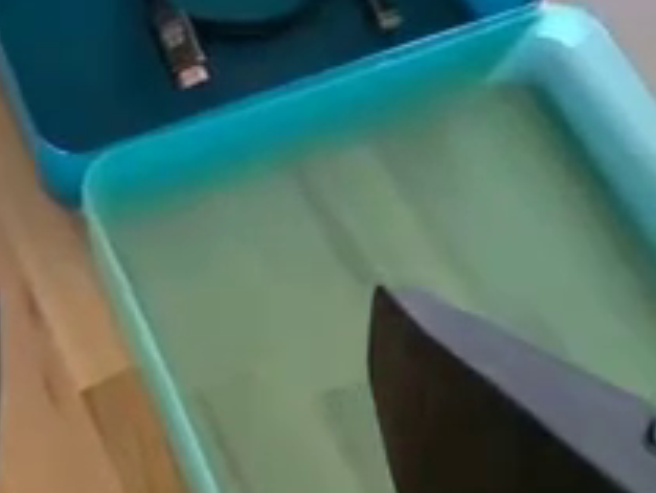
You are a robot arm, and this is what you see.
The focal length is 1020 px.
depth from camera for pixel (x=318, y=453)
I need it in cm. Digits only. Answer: 45.0
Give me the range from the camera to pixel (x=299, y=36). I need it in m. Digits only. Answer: 0.531
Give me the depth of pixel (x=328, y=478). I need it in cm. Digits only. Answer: 44.7
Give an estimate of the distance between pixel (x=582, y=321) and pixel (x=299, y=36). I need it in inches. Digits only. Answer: 7.6
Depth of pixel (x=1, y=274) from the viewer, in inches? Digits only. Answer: 17.4
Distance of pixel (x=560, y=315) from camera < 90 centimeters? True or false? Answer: True.
